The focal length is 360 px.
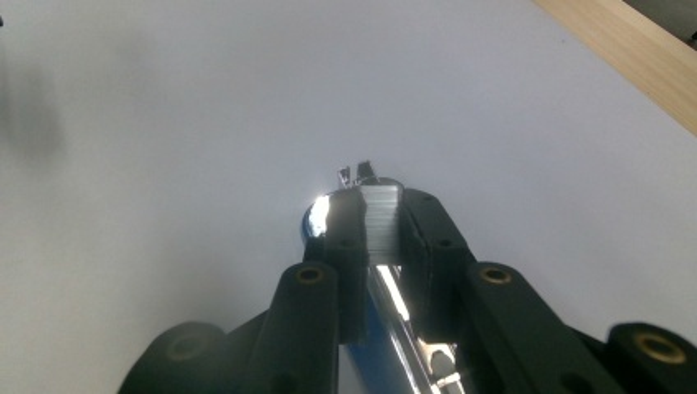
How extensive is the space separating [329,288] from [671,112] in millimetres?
299

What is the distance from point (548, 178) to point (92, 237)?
24.3 cm

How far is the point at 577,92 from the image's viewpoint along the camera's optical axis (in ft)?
0.737

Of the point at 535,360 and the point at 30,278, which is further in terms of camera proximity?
the point at 30,278

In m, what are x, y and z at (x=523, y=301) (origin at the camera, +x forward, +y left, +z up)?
(0.062, -0.030, -0.018)

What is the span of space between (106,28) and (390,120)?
0.752ft

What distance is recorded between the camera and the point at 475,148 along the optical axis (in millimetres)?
205

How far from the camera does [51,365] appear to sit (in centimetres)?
15.3

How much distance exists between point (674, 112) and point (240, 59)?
0.990ft

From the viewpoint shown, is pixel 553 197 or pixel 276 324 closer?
pixel 276 324

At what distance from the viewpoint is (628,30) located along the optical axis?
0.287m

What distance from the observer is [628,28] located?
11.35 inches

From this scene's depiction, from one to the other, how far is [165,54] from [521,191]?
250 millimetres

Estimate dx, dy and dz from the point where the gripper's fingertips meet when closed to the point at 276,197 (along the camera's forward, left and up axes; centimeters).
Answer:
(7.9, 4.7, 0.6)

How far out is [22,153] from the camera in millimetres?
210

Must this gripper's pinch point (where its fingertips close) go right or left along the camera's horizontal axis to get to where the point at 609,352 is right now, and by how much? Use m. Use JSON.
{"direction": "right", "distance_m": 0.034}

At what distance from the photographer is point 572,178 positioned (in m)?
0.194

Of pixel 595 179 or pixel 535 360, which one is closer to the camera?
pixel 535 360

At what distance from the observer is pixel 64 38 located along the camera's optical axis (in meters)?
0.262

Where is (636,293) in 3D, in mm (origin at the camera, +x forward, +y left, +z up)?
(163, -133, -44)

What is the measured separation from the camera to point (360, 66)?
241mm

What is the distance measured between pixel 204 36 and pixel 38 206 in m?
0.153

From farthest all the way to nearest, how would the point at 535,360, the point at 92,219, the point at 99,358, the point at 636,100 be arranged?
1. the point at 636,100
2. the point at 92,219
3. the point at 99,358
4. the point at 535,360

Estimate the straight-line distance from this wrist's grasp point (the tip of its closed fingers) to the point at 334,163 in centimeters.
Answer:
9.4

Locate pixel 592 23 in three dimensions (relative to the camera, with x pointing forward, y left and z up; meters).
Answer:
(0.291, -0.201, 0.142)

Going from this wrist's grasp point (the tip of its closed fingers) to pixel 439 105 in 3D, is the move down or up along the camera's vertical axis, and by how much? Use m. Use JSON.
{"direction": "up", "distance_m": 0.063}

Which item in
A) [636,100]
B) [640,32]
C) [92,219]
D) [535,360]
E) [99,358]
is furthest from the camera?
[640,32]
